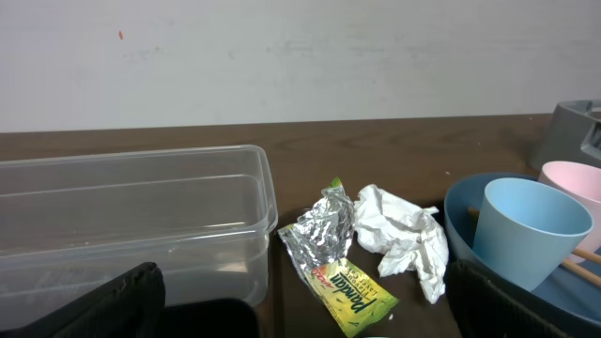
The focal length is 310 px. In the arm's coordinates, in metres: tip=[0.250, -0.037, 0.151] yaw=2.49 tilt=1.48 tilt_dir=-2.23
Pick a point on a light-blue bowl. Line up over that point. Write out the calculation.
Light-blue bowl: at (564, 290)
Where the gripper would land: below the picture
Gap right in the picture ≈ 0.249 m
Gap up in the picture ≈ 0.117 m
Picture right, in the arm's axes = (cos(yaw), sin(yaw)) = (cos(2.49), sin(2.49)) = (-0.795, 0.606)
Picture up, in the arm's axes = (-sin(yaw), cos(yaw)) = (-0.606, -0.795)
Move = gap right · picture right + gap up · picture up = 0.249 · (-0.795, 0.606) + 0.117 · (-0.606, -0.795) = (-0.269, 0.058) m
Target = tip + move = (0.250, -0.037) + (-0.269, 0.058) = (-0.019, 0.021) m
Length of the move = √((-0.269)² + 0.058²) = 0.275 m
Lined up already (within 0.02 m)? 0.275 ≥ 0.02, so no
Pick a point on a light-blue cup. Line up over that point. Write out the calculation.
Light-blue cup: at (508, 245)
Where the gripper would land: below the picture
Gap right in the picture ≈ 0.172 m
Gap up in the picture ≈ 0.114 m
Picture right, in the arm's axes = (cos(yaw), sin(yaw)) = (cos(2.49), sin(2.49)) = (-0.795, 0.606)
Picture up, in the arm's axes = (-sin(yaw), cos(yaw)) = (-0.606, -0.795)
Move = gap right · picture right + gap up · picture up = 0.172 · (-0.795, 0.606) + 0.114 · (-0.606, -0.795) = (-0.206, 0.014) m
Target = tip + move = (0.250, -0.037) + (-0.206, 0.014) = (0.044, -0.023) m
Length of the move = √((-0.206)² + 0.014²) = 0.206 m
Lined up already (within 0.02 m)? 0.206 ≥ 0.02, so no
